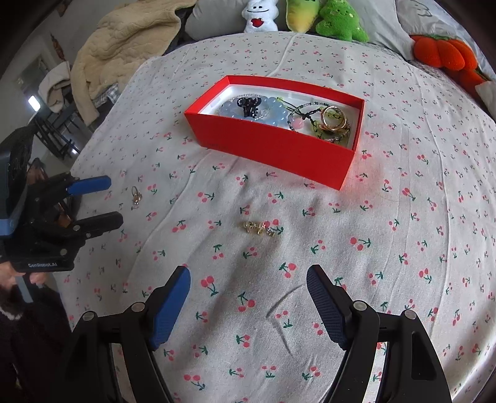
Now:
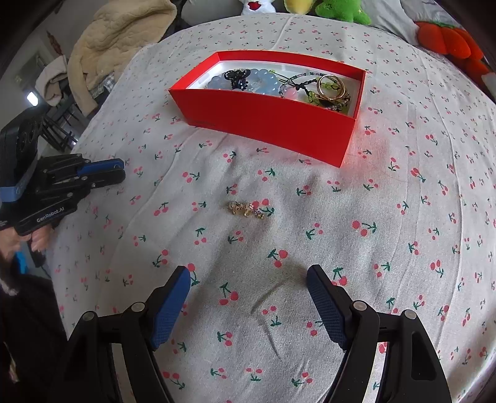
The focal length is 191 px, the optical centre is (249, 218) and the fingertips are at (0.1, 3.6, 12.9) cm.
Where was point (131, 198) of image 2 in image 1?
[146, 214]
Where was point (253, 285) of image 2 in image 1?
[267, 293]
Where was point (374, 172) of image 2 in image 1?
[369, 193]
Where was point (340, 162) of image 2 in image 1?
[340, 186]
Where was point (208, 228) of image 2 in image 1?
[225, 245]
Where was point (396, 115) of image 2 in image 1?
[390, 138]
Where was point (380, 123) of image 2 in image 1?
[375, 147]
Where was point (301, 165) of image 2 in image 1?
[306, 188]
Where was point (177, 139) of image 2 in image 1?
[190, 160]
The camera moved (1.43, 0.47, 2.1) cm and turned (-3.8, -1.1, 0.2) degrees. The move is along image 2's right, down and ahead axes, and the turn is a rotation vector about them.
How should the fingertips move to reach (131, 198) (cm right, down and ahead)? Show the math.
In image 1: (146, 214)
Lens distortion: too large to triangulate
Depth by eye ~ 17.6 cm
Right of the camera ~ -12.6 cm
Down from the camera ~ -2.1 cm
From the fingertips = (right, down, depth) - fingertips = (-12.6, -2.1, 17.6) - (0.1, 3.6, 12.9) = (-12.7, -5.7, 4.7) cm
Would closing now pinch that exact spot? no
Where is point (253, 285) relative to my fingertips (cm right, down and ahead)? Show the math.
In image 1: (267, 293)
Lens distortion: too large to triangulate
Depth by eye ~ 12.0 cm
Right of the camera ~ 0.3 cm
Down from the camera ~ 4.4 cm
From the fingertips = (right, down, depth) - fingertips = (0.3, 4.4, 12.0) - (0.1, 3.6, 12.9) = (0.2, 0.8, -0.9) cm
Would closing now pinch that exact spot? yes
